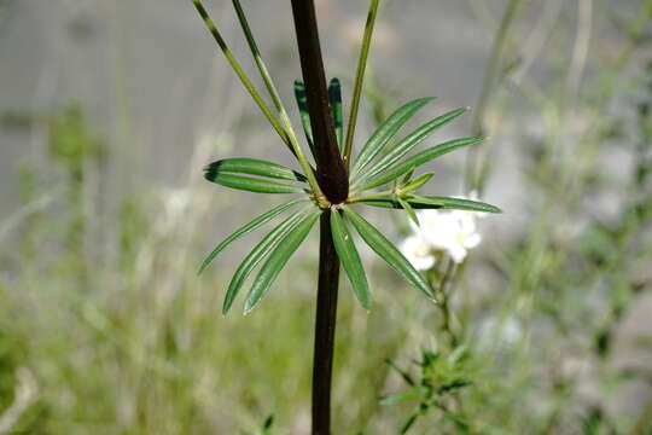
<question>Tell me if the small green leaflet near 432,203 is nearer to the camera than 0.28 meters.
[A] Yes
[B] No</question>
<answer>[A] Yes</answer>
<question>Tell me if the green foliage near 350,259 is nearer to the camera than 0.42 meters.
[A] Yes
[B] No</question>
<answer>[A] Yes</answer>
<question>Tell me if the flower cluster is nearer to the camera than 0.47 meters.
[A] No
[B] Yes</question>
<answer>[B] Yes</answer>
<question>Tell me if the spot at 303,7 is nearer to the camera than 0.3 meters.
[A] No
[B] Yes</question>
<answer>[B] Yes</answer>
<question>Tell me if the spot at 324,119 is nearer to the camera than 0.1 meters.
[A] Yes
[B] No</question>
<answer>[B] No</answer>
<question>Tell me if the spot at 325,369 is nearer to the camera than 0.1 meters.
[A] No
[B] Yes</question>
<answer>[A] No</answer>
